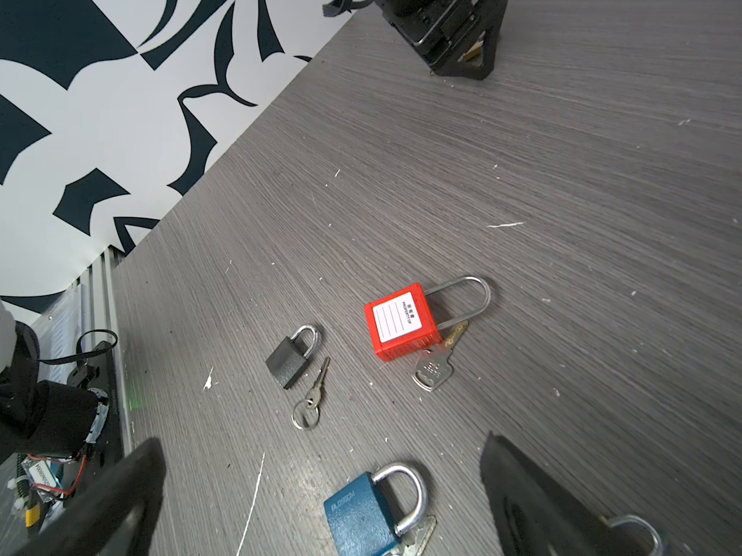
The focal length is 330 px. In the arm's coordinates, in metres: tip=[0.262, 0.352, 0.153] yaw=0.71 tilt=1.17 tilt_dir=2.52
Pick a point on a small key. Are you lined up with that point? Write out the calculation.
Small key: pixel (433, 369)
Spot straight below the gripper: (439, 489)
Offset right in the picture ≈ 0.010 m
Offset up in the picture ≈ 0.064 m
Picture right, in the arm's axes = (cos(yaw), sin(yaw)) = (cos(0.71), sin(0.71)) = (0.758, 0.652)
Picture up, in the arm's axes = (-sin(yaw), cos(yaw)) = (-0.652, 0.758)
Move = offset right × picture right + offset up × picture up = 0.010 × (0.758, 0.652) + 0.064 × (-0.652, 0.758) = (-0.034, 0.055) m
Goal = tip + move = (0.262, 0.352) + (-0.034, 0.055) = (0.228, 0.407) m
Length of the move = √((-0.034)² + 0.055²) = 0.065 m
Lined up (within 0.02 m)? 0.065 ≥ 0.02, so no
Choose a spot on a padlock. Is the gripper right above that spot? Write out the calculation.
Padlock: pixel (364, 532)
Spot straight below the gripper: (439, 489)
Offset right in the picture ≈ -0.043 m
Offset up in the picture ≈ -0.018 m
Picture right, in the arm's axes = (cos(yaw), sin(yaw)) = (cos(0.71), sin(0.71)) = (0.758, 0.652)
Picture up, in the arm's axes = (-sin(yaw), cos(yaw)) = (-0.652, 0.758)
Move = offset right × picture right + offset up × picture up = -0.043 × (0.758, 0.652) + (-0.018) × (-0.652, 0.758) = (-0.021, -0.042) m
Goal = tip + move = (0.262, 0.352) + (-0.021, -0.042) = (0.241, 0.310) m
Length of the move = √((-0.021)² + (-0.042)²) = 0.047 m
Lined up (within 0.02 m)? 0.047 ≥ 0.02, so no
